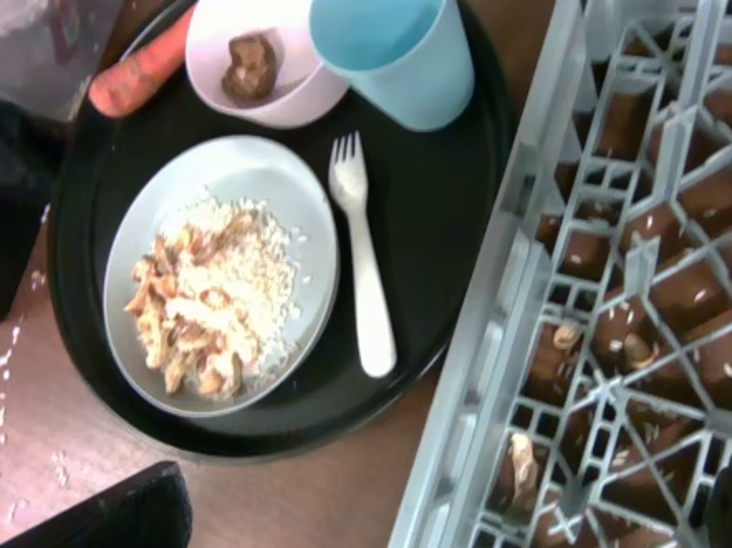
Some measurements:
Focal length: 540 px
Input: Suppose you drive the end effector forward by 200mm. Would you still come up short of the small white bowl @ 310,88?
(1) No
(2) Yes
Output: (2) Yes
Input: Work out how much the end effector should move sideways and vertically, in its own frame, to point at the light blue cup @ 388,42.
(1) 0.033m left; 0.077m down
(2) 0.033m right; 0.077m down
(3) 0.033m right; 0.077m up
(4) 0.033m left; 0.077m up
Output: (4) 0.033m left; 0.077m up
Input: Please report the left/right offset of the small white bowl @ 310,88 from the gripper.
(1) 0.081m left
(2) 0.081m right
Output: (1) 0.081m left
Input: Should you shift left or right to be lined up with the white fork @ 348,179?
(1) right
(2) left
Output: (2) left
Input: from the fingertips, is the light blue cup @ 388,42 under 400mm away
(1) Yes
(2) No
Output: (1) Yes
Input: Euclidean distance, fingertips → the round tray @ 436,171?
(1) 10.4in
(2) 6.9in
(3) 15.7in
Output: (1) 10.4in
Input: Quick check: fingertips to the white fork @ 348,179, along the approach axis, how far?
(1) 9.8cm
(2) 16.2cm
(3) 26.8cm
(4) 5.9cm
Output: (3) 26.8cm
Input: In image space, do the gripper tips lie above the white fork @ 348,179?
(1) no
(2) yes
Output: (1) no
